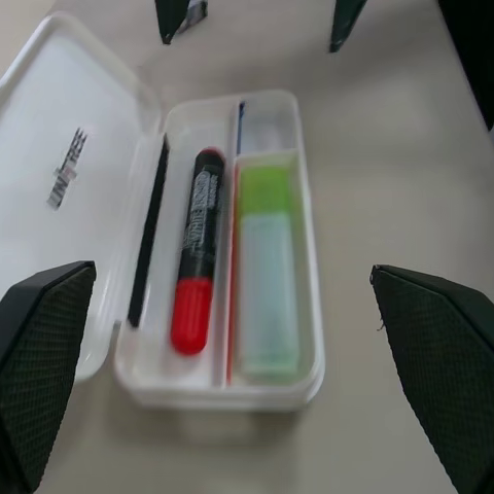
[INFO] the red marker physical width: 0.7 inches
[INFO] viewer distance to the red marker: 7.3 inches
